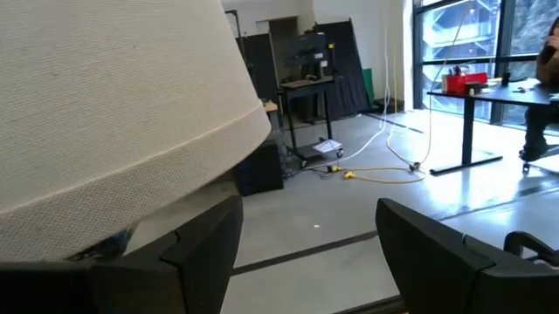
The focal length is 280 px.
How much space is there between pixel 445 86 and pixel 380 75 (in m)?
2.574

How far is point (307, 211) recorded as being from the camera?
2.400 metres

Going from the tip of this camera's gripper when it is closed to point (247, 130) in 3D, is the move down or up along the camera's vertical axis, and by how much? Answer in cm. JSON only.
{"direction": "up", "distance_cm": 3.2}

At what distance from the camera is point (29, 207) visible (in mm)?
69

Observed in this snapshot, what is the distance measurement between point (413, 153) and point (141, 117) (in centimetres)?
352.9

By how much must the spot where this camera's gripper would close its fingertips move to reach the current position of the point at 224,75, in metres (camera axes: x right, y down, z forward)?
(-0.033, -0.053, 0.003)

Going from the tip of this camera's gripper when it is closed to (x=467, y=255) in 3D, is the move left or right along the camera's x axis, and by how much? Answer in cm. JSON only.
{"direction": "right", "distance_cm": 3.1}

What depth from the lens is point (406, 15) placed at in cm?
444.3

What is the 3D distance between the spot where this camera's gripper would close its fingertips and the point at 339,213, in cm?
227.8

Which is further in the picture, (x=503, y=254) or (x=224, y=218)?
(x=224, y=218)

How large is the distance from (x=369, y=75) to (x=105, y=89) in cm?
523.7

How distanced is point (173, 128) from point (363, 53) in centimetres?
510.9

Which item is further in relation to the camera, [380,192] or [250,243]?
[380,192]

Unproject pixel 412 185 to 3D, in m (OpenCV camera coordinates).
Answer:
(1.190, 0.232, 2.570)

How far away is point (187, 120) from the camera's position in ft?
0.318

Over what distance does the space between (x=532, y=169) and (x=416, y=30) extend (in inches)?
113.67

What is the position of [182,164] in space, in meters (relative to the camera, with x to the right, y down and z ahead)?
(-0.033, 0.001, 0.094)

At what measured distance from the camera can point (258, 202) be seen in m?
2.663

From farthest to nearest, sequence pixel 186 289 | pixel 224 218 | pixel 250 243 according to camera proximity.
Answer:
pixel 250 243
pixel 224 218
pixel 186 289

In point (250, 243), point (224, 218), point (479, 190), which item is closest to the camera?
point (224, 218)

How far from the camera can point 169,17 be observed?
0.311ft

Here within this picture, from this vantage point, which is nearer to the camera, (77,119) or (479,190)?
(77,119)

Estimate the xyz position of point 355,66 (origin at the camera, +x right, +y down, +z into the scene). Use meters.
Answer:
(1.240, -1.571, 4.746)

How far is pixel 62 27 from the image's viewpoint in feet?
0.241

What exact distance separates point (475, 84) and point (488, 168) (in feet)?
3.065

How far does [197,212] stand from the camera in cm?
269.9

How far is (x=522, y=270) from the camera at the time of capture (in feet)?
0.184
